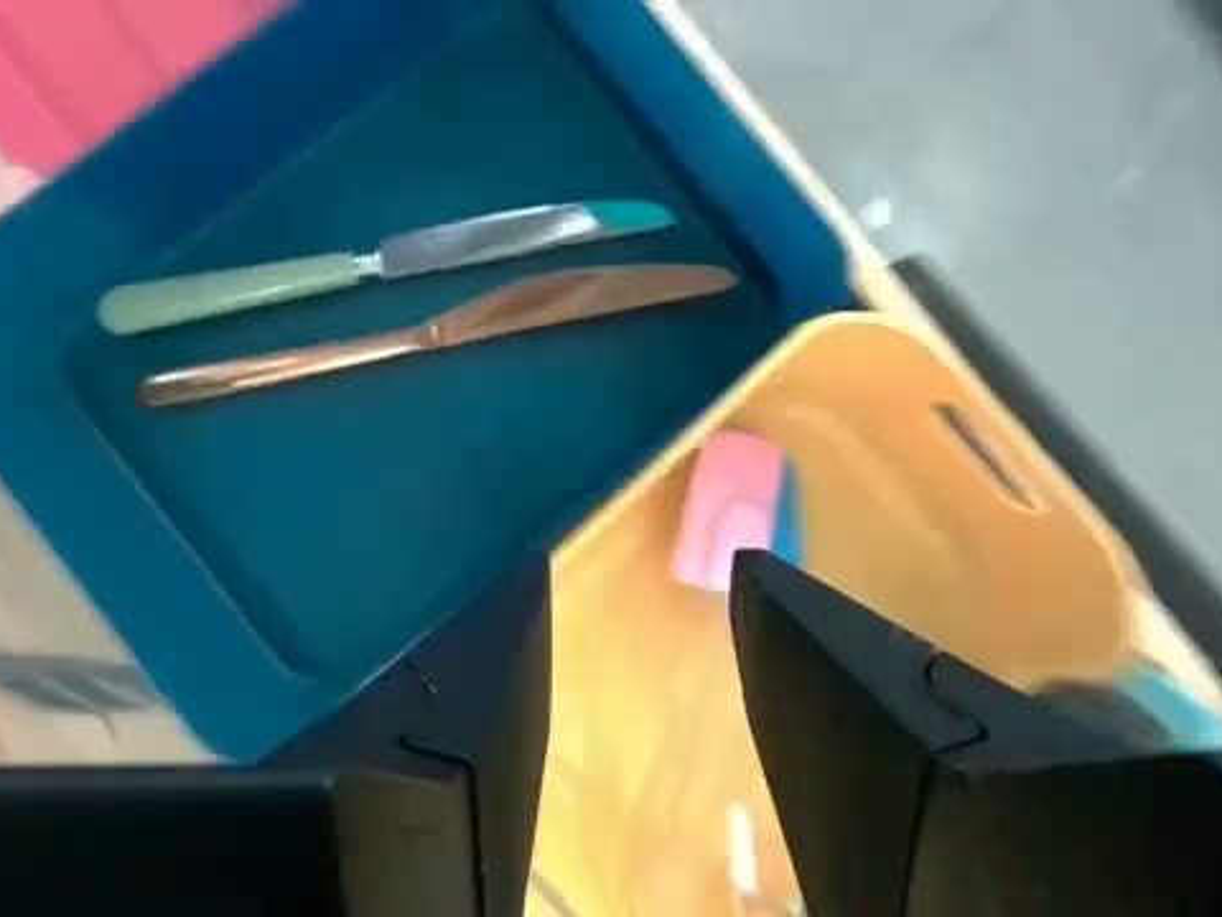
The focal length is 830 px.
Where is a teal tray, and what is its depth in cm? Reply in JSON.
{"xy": [281, 523], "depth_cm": 32.0}
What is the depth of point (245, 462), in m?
0.321
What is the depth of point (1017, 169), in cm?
110.1
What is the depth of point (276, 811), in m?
0.034
